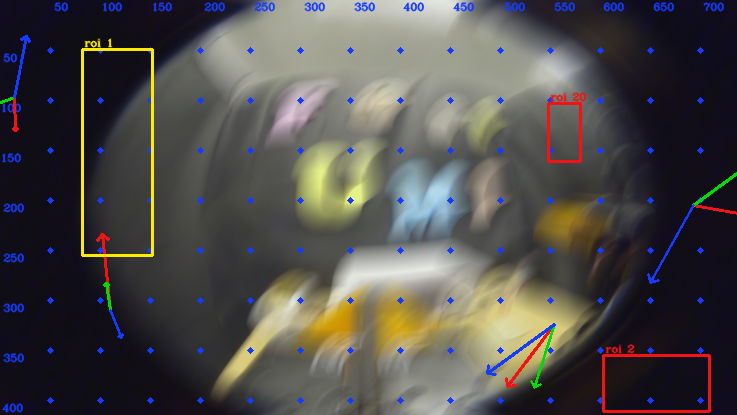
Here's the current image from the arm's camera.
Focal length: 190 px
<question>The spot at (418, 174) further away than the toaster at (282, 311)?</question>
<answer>yes</answer>
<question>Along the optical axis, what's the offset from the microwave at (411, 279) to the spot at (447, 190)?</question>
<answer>It's 40.1 cm farther away.</answer>
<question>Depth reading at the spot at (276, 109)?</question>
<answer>The depth is 78.1 cm.</answer>
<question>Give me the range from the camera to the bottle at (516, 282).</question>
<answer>Looks like 51.3 cm.</answer>
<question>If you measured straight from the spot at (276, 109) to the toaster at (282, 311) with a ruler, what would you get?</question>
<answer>I'd say 106.9 cm.</answer>
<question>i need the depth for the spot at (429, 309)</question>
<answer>About 55.4 cm.</answer>
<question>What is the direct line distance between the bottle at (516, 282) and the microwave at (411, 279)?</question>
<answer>My estimate is 50.1 cm.</answer>
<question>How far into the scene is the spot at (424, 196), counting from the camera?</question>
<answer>About 86.1 cm.</answer>
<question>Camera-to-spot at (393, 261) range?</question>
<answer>Approximately 65.2 cm.</answer>
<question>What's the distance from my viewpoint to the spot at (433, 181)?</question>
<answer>That's 87.9 cm.</answer>
